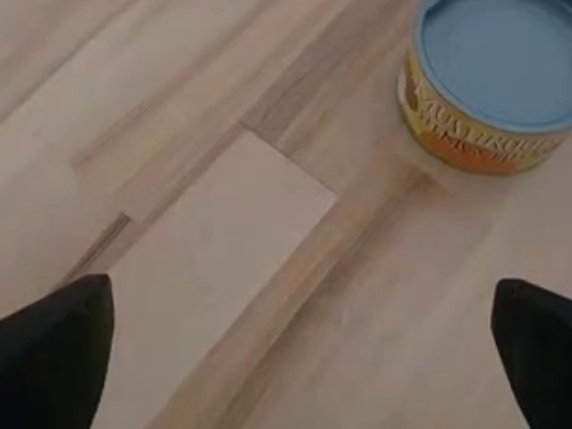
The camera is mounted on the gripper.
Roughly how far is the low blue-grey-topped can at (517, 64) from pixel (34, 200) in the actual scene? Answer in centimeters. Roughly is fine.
Close to 17 centimeters.
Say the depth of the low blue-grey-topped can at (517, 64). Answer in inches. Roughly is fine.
That's 8 inches.
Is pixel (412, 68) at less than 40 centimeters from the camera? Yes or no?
Yes.
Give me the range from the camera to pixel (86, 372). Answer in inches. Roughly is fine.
Somewhere near 4 inches.
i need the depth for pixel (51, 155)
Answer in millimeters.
I'd estimate 213 millimeters.
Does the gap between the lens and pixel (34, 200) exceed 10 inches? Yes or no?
No.
